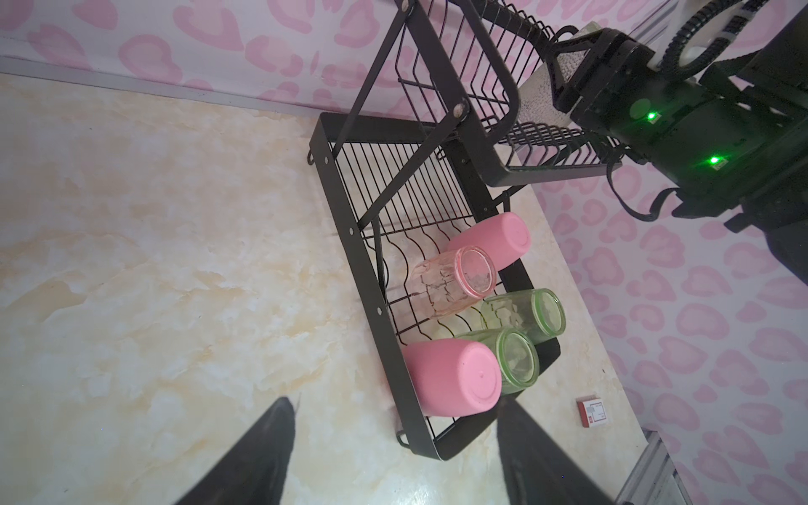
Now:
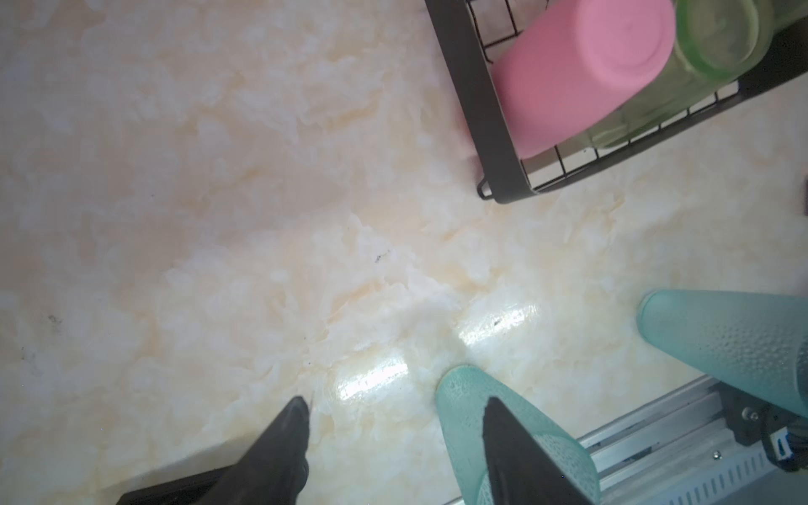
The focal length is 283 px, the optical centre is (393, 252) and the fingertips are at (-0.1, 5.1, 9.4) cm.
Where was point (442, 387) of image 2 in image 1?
out of view
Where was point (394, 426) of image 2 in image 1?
out of view
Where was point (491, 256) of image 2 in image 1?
[410, 500]
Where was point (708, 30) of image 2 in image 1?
[513, 362]
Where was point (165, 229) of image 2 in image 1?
out of view
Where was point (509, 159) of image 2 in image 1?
[422, 430]
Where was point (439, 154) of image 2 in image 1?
[368, 407]
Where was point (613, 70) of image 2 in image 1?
[475, 399]
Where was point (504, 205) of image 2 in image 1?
[417, 456]
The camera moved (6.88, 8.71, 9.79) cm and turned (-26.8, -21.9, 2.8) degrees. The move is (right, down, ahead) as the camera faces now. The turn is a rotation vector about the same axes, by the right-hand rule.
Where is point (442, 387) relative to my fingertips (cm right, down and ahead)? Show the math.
In image 1: out of view, so can't triangulate
Depth by eye: about 25.9 cm
Right of the camera: about 4.5 cm
Down from the camera: about 11.6 cm
From the fingertips = (right, down, depth) - fingertips = (4.5, 11.6, 25.9) - (-0.1, 5.1, 9.4) = (4.6, 6.5, 16.5) cm
Between the fingers? no
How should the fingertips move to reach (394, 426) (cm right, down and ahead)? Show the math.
In image 1: out of view, so can't triangulate
Depth by eye: about 26.7 cm
Right of the camera: about 0.2 cm
Down from the camera: about 15.3 cm
From the fingertips = (right, down, depth) - fingertips = (0.2, 15.3, 26.7) - (-0.1, 5.1, 9.4) = (0.3, 10.2, 17.3) cm
Between the fingers? no
